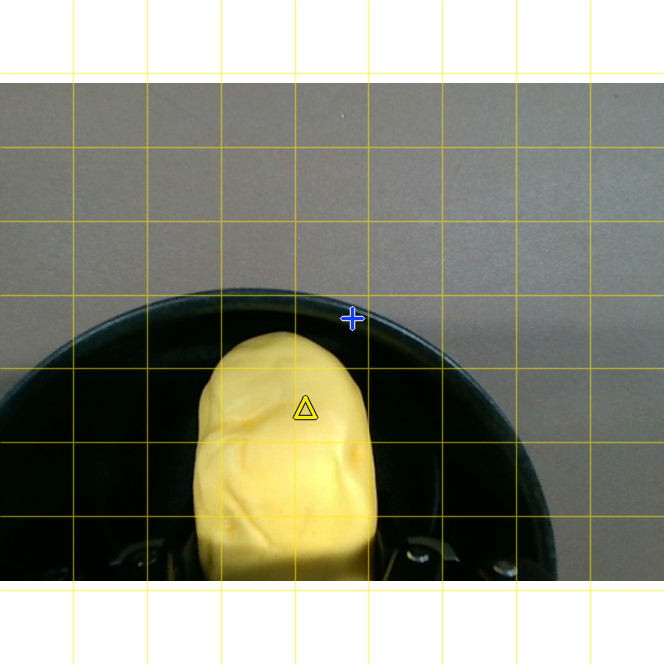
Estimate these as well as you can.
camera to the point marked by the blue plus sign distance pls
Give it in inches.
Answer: Roughly 5.0 inches from the viewpoint.
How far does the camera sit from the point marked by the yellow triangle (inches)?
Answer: About 4.8 inches.
